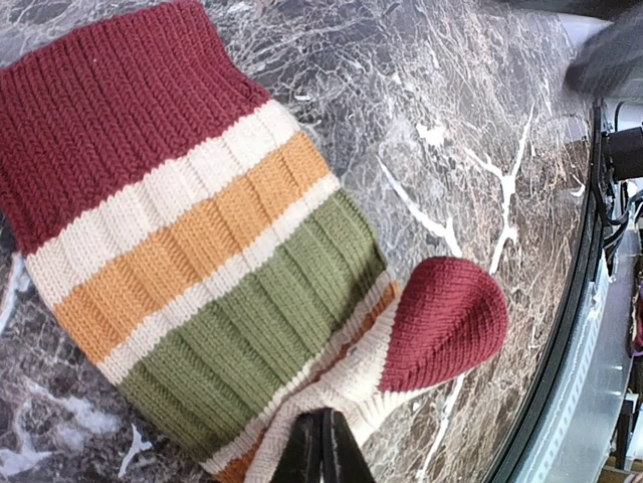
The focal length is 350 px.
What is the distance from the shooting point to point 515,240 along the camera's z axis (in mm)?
175

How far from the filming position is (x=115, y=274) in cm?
6.6

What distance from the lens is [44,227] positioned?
2.31 inches

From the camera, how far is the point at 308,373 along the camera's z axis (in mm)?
92

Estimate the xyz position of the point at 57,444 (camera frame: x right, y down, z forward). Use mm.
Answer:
(-68, 54, 64)

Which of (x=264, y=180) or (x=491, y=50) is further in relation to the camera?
(x=491, y=50)

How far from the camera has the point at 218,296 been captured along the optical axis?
0.258ft

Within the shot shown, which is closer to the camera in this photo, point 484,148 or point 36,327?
point 36,327

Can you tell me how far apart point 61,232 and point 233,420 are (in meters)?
0.06

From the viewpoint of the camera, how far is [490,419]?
15.8 cm

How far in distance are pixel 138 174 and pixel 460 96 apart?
6.18 inches

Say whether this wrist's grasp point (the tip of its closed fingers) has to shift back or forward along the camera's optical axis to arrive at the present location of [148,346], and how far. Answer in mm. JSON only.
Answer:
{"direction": "back", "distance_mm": 21}

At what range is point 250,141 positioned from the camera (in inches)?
3.29

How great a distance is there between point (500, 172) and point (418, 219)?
0.263ft

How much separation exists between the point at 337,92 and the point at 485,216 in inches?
3.85

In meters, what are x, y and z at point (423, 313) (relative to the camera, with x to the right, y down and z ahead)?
(0.030, 0.019, 0.088)

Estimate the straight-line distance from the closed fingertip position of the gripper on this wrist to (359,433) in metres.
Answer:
0.01

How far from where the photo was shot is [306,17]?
0.11 m

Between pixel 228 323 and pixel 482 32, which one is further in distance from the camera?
pixel 482 32

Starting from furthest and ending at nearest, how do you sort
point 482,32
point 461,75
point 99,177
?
point 482,32
point 461,75
point 99,177

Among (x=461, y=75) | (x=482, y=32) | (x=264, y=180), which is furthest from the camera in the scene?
(x=482, y=32)

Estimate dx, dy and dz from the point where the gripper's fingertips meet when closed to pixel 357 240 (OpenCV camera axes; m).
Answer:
(0.011, -0.052, 0.010)

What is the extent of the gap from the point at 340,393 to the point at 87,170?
8.4 centimetres

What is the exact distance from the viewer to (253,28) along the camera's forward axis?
0.330 feet

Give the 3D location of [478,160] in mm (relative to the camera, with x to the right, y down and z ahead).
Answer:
(84, -42, 159)

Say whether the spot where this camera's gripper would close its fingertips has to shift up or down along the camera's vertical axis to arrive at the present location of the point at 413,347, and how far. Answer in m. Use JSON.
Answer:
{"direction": "up", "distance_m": 0.023}

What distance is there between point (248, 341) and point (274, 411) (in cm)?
2.2
